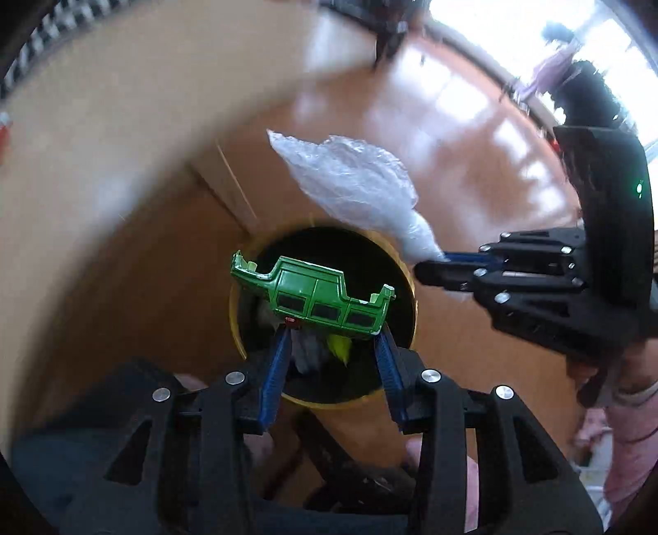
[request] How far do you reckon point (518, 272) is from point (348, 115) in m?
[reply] approximately 0.892 metres
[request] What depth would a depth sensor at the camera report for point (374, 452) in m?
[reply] approximately 0.510 metres
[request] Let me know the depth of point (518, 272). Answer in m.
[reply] approximately 0.145 metres
